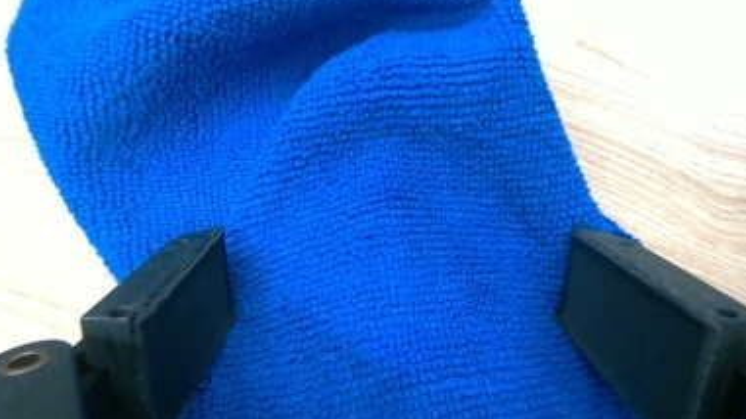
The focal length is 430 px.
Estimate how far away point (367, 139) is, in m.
0.089
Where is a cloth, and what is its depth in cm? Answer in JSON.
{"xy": [386, 185], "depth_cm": 8.9}
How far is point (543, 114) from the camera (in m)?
0.089
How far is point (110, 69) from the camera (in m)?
0.085
